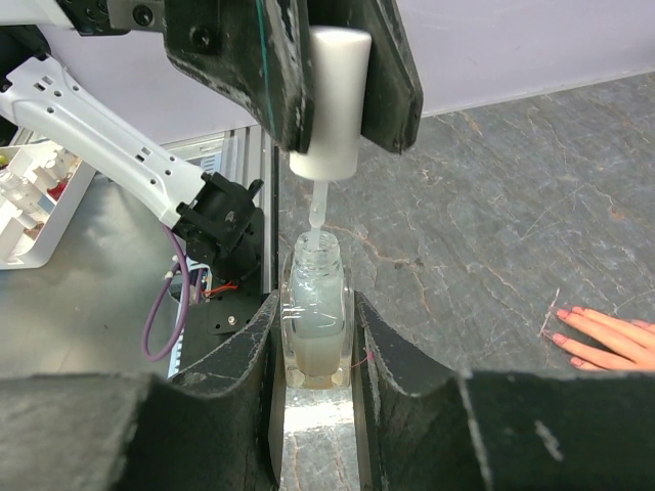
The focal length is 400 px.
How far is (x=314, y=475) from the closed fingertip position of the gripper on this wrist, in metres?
0.317

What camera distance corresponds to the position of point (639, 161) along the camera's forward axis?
0.535 meters

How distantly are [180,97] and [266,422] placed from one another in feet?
2.291

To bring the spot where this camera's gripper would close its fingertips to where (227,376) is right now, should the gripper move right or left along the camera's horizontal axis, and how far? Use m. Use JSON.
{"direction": "left", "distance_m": 0.018}

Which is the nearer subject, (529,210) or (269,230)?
(529,210)

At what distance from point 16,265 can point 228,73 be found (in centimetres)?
69.7

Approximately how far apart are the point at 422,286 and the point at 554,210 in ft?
0.673

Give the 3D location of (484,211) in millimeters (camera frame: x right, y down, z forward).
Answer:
(213, -47, 534)

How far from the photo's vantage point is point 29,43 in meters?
0.369

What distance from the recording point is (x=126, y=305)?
1.810ft

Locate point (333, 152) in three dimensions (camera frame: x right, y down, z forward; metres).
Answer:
(0.002, -0.020, 0.085)

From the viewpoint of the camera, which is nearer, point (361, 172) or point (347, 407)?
point (347, 407)

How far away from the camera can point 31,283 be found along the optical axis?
0.610m

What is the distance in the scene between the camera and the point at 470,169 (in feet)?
1.908

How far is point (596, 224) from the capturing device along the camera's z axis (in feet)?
1.613

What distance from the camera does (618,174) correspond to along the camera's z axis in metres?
0.529

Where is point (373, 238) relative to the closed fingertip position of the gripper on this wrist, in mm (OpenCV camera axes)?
(66, -31, 394)

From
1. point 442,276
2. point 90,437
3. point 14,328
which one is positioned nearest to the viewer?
point 90,437

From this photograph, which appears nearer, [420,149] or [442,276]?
[442,276]

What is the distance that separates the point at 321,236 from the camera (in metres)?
0.109

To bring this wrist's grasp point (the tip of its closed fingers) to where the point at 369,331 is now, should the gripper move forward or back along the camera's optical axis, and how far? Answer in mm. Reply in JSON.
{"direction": "back", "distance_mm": 36}

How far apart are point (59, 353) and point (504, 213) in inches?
24.30

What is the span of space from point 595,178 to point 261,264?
46.3cm

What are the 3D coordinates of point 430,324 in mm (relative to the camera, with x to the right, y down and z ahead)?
(120, 90, 457)

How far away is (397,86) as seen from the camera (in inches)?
3.12

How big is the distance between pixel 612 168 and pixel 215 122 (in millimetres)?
633

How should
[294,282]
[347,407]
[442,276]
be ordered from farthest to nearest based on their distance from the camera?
[442,276], [347,407], [294,282]
